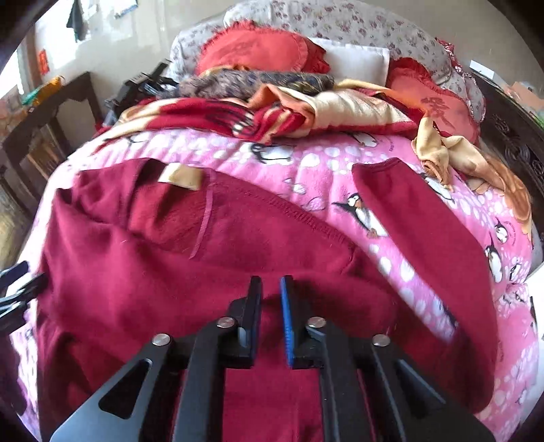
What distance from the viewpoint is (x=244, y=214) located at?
0.150m

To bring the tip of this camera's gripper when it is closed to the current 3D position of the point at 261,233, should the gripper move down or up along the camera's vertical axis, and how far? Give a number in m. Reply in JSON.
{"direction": "up", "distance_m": 0.033}

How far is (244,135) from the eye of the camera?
206mm

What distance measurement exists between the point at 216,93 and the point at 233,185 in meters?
0.217

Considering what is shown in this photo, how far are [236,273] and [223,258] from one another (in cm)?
1.5

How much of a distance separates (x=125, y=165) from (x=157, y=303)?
0.504 ft

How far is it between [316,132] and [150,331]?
251mm

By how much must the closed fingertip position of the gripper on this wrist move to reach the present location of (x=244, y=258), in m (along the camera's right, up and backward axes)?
(-0.021, 0.016, -0.017)

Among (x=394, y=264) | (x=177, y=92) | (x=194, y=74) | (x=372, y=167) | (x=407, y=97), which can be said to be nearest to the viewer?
(x=394, y=264)

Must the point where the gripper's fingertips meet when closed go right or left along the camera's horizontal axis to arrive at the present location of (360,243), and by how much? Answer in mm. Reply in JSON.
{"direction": "right", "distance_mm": 61}

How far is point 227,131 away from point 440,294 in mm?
258

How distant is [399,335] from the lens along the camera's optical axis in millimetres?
107

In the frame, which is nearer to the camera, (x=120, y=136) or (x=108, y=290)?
(x=108, y=290)

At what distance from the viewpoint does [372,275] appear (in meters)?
0.123

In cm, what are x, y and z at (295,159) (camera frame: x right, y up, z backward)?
(2.3, 6.9, -20.1)

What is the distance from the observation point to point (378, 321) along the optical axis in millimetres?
105

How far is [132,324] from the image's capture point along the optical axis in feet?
0.405

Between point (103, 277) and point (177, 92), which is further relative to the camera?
point (177, 92)

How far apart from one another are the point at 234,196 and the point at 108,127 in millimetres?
426

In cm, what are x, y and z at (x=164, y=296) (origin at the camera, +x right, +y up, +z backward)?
(-7.7, -4.9, -13.1)

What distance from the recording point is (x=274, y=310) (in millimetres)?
118

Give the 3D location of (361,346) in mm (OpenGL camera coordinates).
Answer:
(35, -45, -67)

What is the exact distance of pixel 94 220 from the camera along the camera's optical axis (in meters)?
0.164

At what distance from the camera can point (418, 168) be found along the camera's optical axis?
199mm

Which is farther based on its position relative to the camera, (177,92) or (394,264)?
(177,92)

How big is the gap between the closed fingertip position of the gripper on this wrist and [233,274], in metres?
0.033

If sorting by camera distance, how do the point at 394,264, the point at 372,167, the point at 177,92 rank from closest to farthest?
1. the point at 394,264
2. the point at 372,167
3. the point at 177,92
